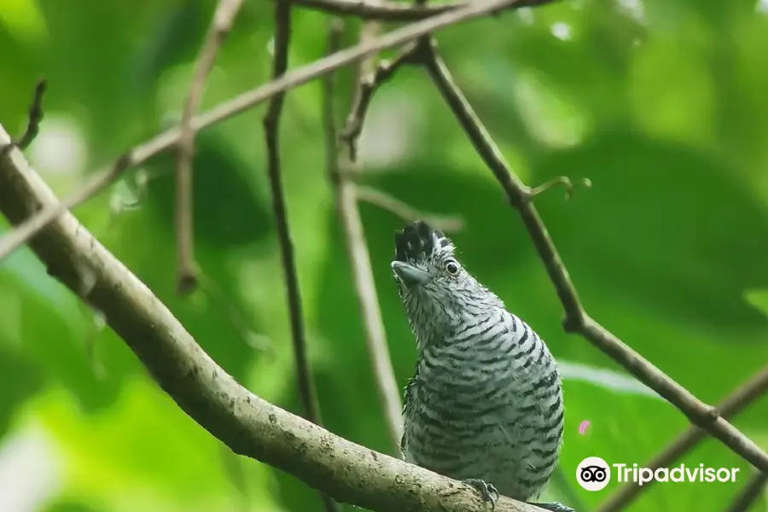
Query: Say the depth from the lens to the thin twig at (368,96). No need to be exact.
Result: 22 in.
